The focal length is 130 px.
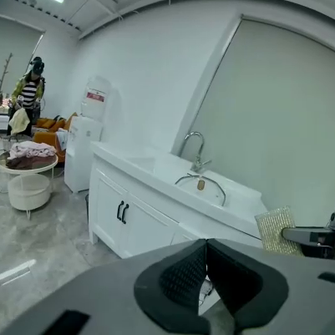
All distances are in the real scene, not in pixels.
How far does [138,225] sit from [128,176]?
246 mm

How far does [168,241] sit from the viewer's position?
51.8cm

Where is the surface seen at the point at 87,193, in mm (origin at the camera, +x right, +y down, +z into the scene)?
(-1037, 307, 1557)

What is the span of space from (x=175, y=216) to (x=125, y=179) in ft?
0.966

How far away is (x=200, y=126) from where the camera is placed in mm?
1059

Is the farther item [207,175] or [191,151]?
[191,151]

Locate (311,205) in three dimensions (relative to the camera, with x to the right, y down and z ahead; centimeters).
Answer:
(114.3, 29.6, 57.1)

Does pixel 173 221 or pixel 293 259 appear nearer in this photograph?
pixel 293 259

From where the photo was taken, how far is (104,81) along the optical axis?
4.224 ft

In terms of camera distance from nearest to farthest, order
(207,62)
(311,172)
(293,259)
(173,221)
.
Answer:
1. (293,259)
2. (173,221)
3. (311,172)
4. (207,62)

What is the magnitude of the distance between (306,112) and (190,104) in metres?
0.985

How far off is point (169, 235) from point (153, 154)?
658mm

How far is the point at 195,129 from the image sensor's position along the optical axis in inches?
42.62

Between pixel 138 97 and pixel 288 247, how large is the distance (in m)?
1.473

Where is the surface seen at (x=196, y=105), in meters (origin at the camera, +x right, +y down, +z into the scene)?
(0.224, -0.541, 1.026)

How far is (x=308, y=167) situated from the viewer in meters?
0.598

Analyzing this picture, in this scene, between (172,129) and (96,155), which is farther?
(172,129)

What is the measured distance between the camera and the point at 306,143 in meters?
0.608

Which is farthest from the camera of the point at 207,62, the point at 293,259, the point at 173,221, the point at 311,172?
the point at 207,62

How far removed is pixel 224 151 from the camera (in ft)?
3.134

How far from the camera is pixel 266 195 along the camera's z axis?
781 millimetres

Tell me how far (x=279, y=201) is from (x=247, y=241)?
70.9 cm

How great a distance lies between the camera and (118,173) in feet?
2.095
